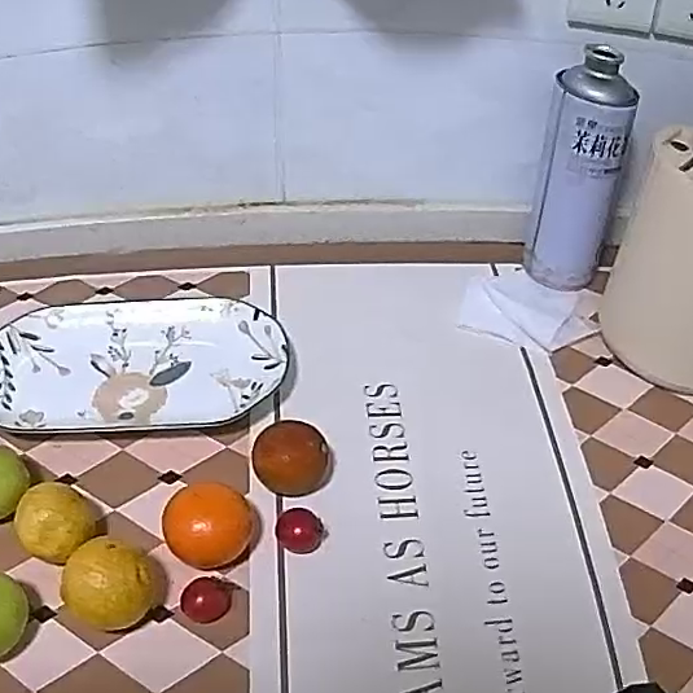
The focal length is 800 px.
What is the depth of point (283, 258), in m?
0.807
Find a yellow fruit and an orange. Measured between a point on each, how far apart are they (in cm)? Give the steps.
Yellow fruit: at (109, 583), depth ~ 50.3 cm
Orange: at (209, 523), depth ~ 54.7 cm
Difference in the image plane ~ 7.1 cm
Depth difference = 54.7 - 50.3 = 4.4 cm
Straight-line distance = sqrt(difference in the image plane**2 + depth difference**2) = sqrt(7.1**2 + 4.4**2) = 8.4 cm
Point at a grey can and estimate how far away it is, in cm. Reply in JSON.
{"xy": [591, 109], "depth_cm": 61.6}
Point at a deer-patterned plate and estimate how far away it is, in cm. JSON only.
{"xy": [109, 367], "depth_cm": 69.8}
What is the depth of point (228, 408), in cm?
65.9
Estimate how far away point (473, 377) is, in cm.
68.6
